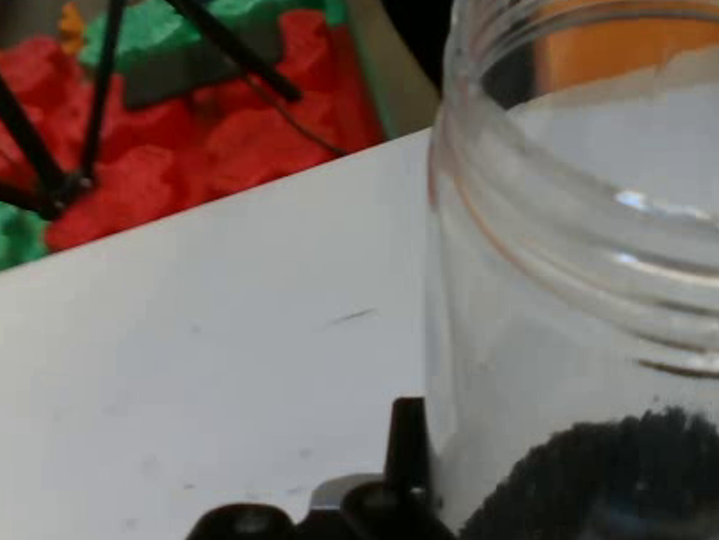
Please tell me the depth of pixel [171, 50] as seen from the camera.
roughly 108.7 cm
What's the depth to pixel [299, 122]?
roughly 93.5 cm
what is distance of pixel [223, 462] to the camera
roughly 59.6 cm
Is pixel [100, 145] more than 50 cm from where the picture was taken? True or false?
true
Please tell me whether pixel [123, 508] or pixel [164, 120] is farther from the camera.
pixel [164, 120]
